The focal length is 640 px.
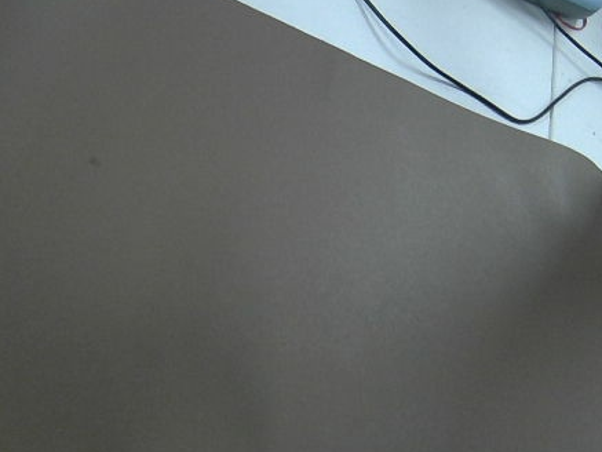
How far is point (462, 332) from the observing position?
0.272 metres

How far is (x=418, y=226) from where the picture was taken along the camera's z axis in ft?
0.953

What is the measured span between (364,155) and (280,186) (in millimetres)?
48

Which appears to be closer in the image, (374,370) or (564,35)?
(374,370)

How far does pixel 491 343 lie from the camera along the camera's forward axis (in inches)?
10.80

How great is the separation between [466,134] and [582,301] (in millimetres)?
98

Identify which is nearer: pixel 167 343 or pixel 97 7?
pixel 167 343

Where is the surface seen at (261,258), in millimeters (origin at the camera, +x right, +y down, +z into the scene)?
(-16, 13, 254)

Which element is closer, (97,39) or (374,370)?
(374,370)

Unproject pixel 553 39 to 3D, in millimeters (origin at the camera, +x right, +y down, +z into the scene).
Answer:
(223, -165, 585)

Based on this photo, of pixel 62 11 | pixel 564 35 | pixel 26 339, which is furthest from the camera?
pixel 564 35

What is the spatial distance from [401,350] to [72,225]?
13.6cm

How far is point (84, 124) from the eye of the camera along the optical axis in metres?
0.252

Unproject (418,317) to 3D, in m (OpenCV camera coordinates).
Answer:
(0.049, 0.038, 0.268)

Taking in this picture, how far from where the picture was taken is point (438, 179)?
308mm

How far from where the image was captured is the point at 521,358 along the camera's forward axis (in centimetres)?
27.6

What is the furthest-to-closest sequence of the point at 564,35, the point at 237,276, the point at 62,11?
the point at 564,35 → the point at 62,11 → the point at 237,276

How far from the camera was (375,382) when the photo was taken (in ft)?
0.808

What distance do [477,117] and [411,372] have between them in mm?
150

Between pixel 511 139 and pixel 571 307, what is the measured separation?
92mm

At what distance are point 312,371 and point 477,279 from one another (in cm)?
9.5

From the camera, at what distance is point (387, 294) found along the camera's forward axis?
0.880 ft

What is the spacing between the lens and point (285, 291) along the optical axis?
9.90 inches
